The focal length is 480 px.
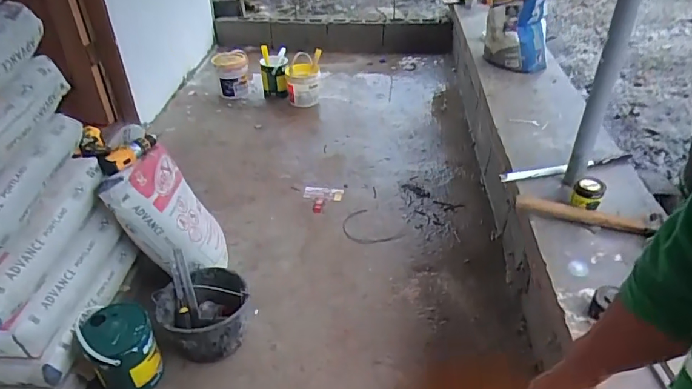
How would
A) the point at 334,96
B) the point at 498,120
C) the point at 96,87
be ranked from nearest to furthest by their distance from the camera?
1. the point at 498,120
2. the point at 96,87
3. the point at 334,96

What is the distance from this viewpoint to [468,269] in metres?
1.786

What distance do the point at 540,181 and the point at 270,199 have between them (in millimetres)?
1161

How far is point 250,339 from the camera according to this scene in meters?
1.529

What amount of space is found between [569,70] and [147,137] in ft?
6.814

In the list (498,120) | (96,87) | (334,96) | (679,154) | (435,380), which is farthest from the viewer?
(334,96)

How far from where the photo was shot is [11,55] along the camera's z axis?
106.4cm

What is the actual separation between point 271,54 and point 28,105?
1798mm

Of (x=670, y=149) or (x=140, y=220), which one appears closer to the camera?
(x=140, y=220)

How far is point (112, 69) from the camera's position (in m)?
2.327

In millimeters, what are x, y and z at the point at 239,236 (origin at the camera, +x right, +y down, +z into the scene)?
(-414, 163, 1876)

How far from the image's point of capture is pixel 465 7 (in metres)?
2.459

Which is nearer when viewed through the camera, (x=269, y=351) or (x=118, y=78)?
(x=269, y=351)

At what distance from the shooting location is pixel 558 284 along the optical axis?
3.466 feet

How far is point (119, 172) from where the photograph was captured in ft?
4.429

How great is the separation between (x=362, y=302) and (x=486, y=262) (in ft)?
1.662

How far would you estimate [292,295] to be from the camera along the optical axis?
5.512ft

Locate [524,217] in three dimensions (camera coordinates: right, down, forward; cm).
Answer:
(45.5, 5.9, 123.5)

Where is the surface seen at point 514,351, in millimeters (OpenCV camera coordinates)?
(499, 465, 1437)

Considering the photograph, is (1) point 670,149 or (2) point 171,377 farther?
(1) point 670,149

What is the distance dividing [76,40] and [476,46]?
1743 millimetres

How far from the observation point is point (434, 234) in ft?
6.254

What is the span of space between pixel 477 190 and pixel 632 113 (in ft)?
2.510
